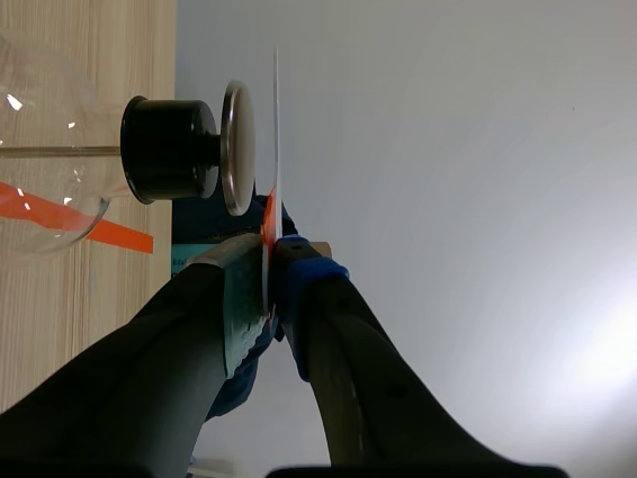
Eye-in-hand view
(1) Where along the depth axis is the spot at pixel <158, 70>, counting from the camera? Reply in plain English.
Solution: It's roughly 49.9 centimetres from the lens.
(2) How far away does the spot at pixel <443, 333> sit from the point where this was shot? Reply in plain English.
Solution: I'd say 154.6 centimetres.
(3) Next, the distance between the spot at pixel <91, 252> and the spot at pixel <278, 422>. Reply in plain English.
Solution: I'd say 175.0 centimetres.
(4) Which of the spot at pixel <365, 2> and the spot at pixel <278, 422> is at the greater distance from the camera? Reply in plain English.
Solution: The farther one is the spot at pixel <278, 422>.
